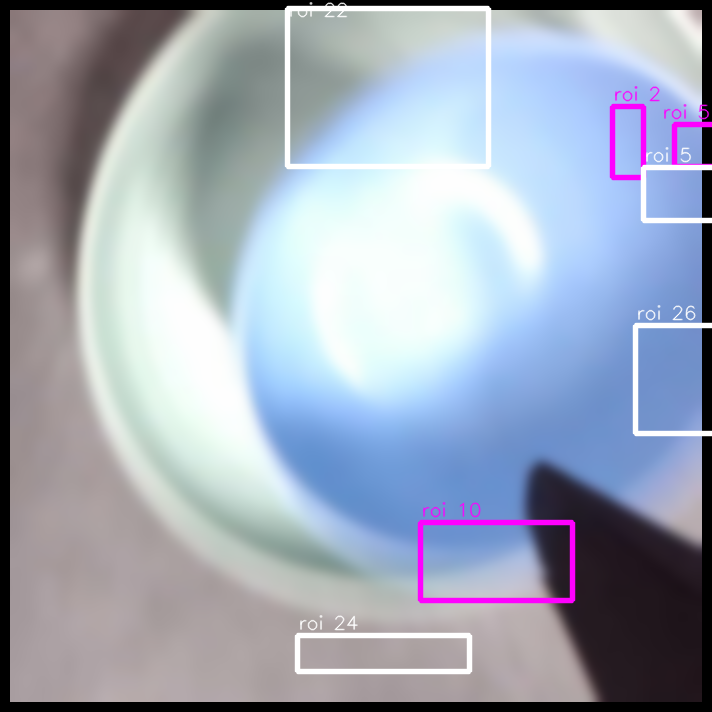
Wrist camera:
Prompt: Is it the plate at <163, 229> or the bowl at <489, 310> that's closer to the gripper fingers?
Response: the plate

